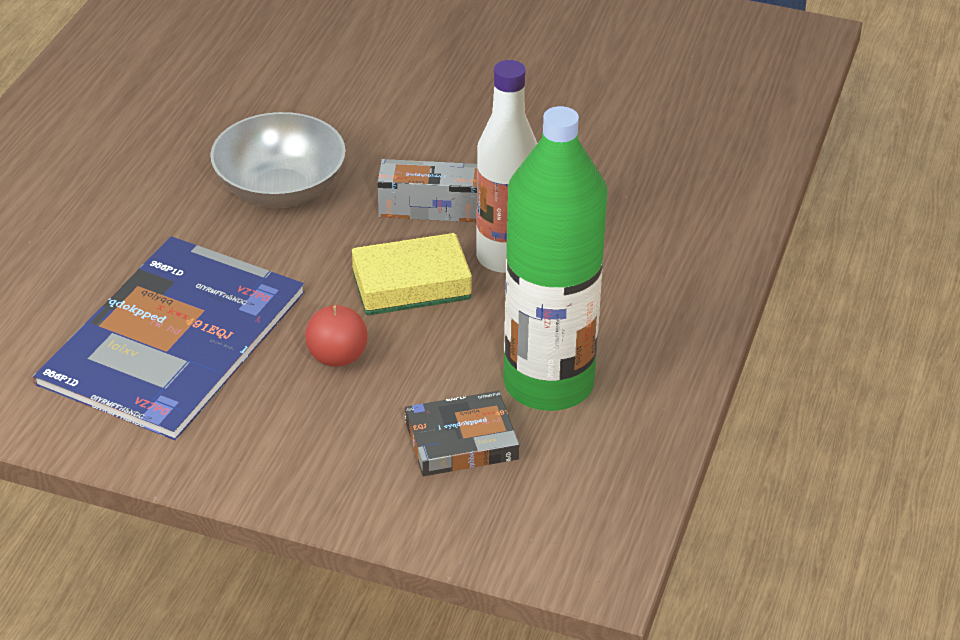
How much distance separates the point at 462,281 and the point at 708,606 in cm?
93.4

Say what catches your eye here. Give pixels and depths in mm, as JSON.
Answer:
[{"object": "book", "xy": [170, 337], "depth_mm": 1888}, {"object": "box", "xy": [461, 433], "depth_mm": 1782}]

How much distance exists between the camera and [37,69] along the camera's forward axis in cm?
224.1

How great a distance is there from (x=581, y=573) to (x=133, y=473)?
421 mm

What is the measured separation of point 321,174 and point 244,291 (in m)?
0.20

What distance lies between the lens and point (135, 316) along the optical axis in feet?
6.27

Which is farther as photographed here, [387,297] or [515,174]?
[387,297]

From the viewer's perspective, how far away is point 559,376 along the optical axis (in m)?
1.80

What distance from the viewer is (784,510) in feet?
9.25

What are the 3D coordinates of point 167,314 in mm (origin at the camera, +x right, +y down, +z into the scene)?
(-308, -5, 1912)

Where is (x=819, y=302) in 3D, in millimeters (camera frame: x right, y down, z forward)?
(553, -29, 3159)

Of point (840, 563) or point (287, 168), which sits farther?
point (840, 563)

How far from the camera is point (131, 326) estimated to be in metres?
1.90

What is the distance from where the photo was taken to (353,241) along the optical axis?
2.02 metres

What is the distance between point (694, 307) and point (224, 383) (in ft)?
1.56

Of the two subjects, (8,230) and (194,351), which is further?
(8,230)

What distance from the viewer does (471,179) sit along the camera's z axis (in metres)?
2.02

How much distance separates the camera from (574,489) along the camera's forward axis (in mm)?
1760
